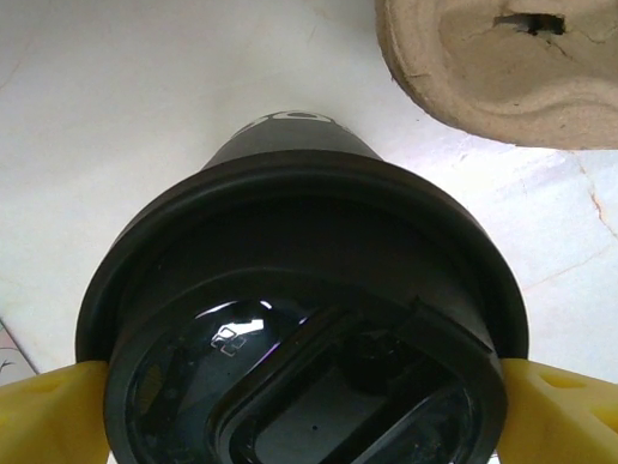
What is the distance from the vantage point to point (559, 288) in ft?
0.72

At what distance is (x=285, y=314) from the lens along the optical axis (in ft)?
0.24

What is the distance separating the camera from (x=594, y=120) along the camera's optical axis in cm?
12.4

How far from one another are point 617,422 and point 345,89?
13.6cm

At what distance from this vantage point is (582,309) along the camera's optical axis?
0.23 metres

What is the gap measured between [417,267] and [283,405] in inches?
1.24

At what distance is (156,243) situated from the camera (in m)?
0.08

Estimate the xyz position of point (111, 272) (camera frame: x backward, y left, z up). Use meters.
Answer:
(-0.081, 0.034, -0.007)

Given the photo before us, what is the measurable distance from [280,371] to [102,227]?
0.15 m

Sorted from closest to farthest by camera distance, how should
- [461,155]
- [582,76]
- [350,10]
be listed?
1. [582,76]
2. [350,10]
3. [461,155]

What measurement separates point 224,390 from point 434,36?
96 mm

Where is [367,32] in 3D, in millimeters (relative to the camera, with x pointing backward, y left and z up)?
(-167, -21, 72)

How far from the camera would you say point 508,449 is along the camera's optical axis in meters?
0.09

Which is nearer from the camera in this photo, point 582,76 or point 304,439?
point 304,439

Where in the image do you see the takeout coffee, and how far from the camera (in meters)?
(304,366), 0.075 meters

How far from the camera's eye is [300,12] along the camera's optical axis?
163mm

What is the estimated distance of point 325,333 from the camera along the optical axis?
7.2 centimetres

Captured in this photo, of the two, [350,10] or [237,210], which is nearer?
[237,210]
